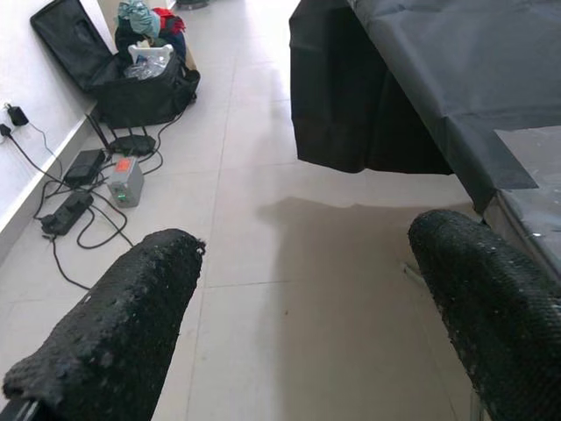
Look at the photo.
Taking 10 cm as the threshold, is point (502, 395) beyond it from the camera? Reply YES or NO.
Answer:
NO
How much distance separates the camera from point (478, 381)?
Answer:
Around 7.5 cm.
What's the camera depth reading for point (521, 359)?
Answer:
I'd estimate 6.2 cm.
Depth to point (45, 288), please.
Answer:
Estimated at 105.7 cm.
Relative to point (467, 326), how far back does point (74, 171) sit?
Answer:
My estimate is 132.7 cm.
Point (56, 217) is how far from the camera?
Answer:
The camera is 123.3 cm from point (56, 217).
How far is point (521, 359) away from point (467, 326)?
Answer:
Roughly 1.6 cm in a straight line.
